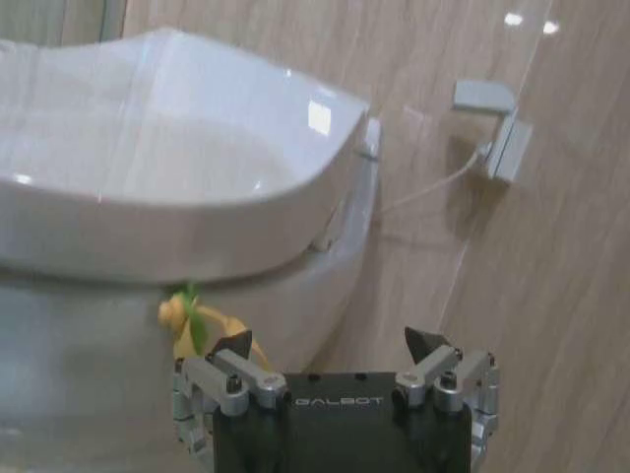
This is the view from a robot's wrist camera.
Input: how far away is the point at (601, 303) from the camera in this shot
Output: I'd say 32.2 centimetres.
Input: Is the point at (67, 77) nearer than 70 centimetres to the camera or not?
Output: yep
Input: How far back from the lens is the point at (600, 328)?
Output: The point at (600, 328) sits about 31.4 centimetres away.
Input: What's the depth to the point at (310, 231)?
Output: 36.8 centimetres, roughly.
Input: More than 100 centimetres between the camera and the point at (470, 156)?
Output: nope
